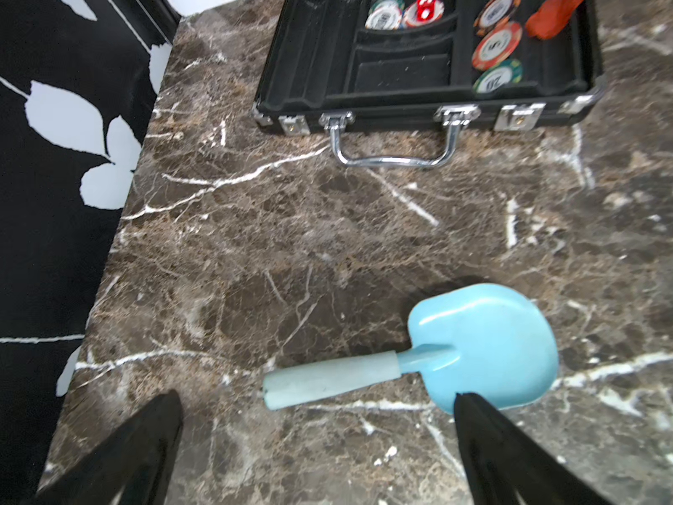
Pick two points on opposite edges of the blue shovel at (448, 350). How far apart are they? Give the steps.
Actual span ≈ 17.7 cm
Edges: (292, 367), (555, 339)
Span in the image = √((555 - 292)² + (367 - 339)²) = 264 px
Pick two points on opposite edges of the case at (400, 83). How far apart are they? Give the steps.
Actual span ≈ 29.7 cm
Edges: (259, 83), (605, 83)
Span in the image = 605 - 259 = 346 px
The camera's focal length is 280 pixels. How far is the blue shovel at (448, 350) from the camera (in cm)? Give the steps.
Depth = focal length · actual span / span in the image = 280 · 17.7 / 264 = 18.8 cm
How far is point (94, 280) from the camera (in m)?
0.370
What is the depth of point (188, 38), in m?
0.447
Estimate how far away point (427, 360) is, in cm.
19.8
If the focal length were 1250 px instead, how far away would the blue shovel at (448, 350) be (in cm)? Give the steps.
Depth = focal length · actual span / span in the image = 1250 · 17.7 / 264 = 83.8 cm
